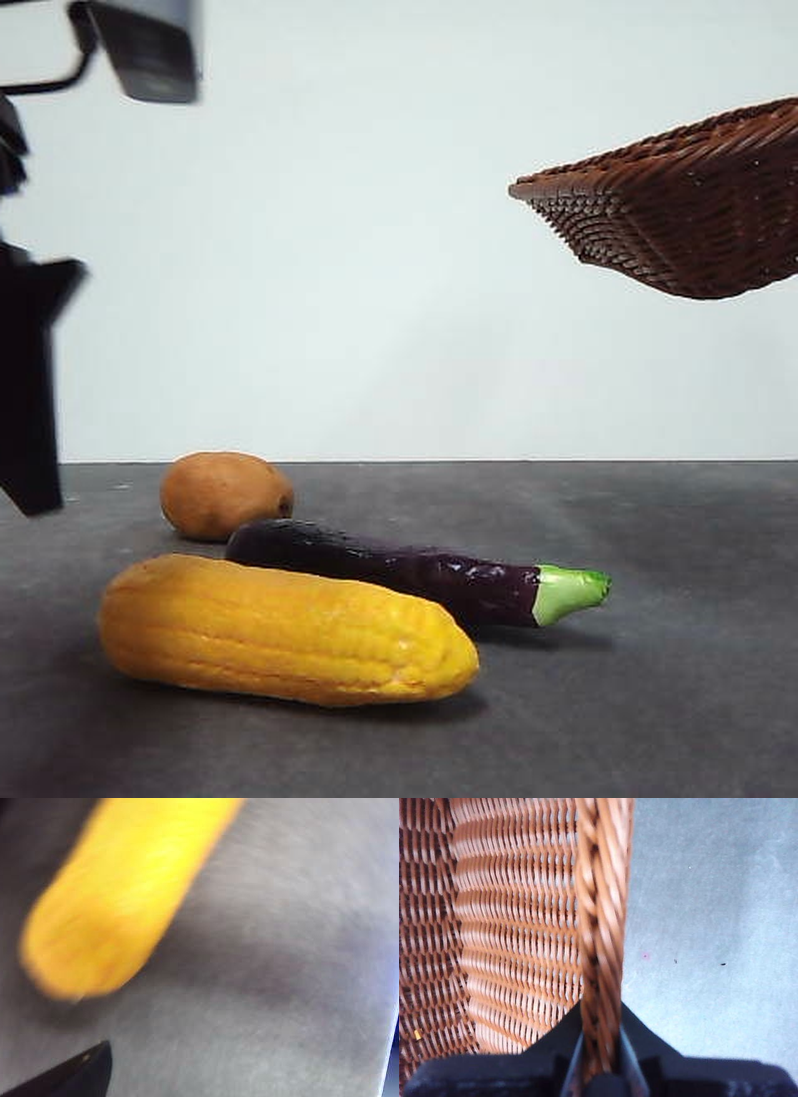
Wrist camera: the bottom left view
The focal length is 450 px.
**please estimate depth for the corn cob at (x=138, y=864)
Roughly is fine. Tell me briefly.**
Looks like 161 mm.

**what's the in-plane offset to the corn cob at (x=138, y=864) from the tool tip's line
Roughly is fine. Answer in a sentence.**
Go 45 mm left and 48 mm up.

